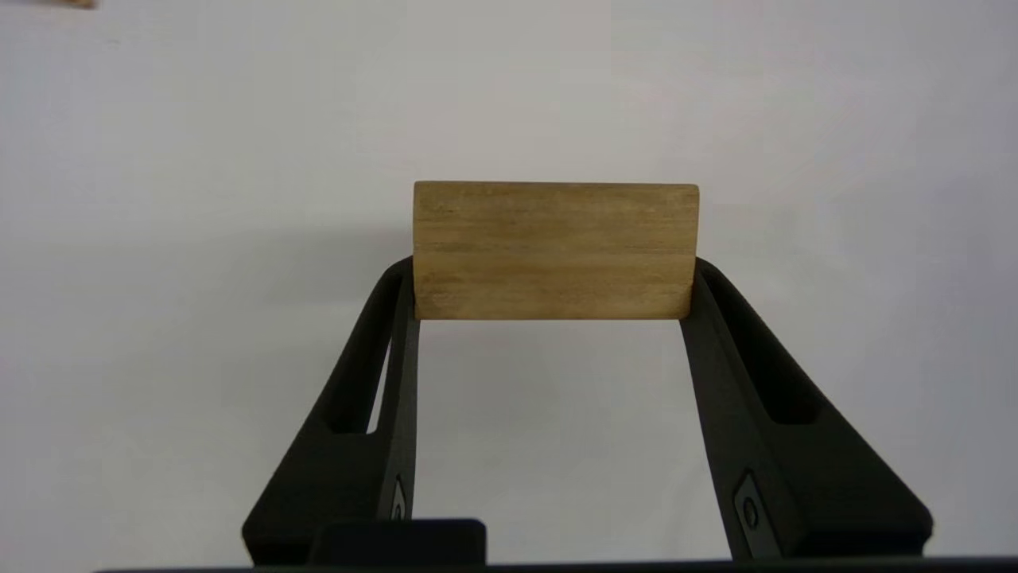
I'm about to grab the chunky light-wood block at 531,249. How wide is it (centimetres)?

3.0 cm

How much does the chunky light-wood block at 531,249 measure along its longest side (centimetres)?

6.3 cm

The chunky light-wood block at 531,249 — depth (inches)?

4.5 in

